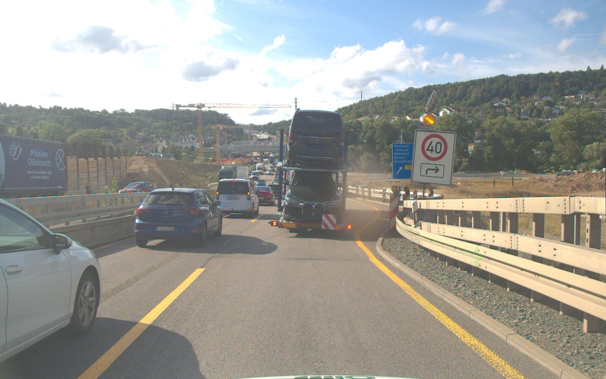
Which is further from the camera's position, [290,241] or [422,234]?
[290,241]

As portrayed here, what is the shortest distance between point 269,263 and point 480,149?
8386 mm

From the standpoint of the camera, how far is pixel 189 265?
1009cm

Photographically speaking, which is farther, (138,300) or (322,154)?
(322,154)

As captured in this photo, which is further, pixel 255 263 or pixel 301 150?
pixel 301 150

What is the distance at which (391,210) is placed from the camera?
15866mm

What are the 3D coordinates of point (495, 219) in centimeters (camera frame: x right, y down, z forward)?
(277, 47, 753)

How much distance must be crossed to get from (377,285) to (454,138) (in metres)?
8.63

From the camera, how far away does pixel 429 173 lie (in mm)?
15935

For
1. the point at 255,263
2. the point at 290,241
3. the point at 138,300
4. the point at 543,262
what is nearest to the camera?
the point at 543,262

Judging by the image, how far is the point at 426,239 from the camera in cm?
1026

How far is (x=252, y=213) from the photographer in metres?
24.5

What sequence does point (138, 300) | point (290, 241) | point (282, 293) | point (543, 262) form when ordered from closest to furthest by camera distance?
point (543, 262)
point (138, 300)
point (282, 293)
point (290, 241)

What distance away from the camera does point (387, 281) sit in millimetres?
8581

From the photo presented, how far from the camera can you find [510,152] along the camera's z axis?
15344 millimetres

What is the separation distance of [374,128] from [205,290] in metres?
9.59

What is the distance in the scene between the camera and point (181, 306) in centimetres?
653

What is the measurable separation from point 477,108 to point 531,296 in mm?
9780

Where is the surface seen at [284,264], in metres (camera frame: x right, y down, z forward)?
(-0.47, 1.50, 10.24)

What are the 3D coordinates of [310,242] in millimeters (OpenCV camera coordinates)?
(74, 1543, 14716)

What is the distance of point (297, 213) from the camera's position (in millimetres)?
15517

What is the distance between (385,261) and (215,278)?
395 centimetres

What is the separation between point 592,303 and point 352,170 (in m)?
11.7
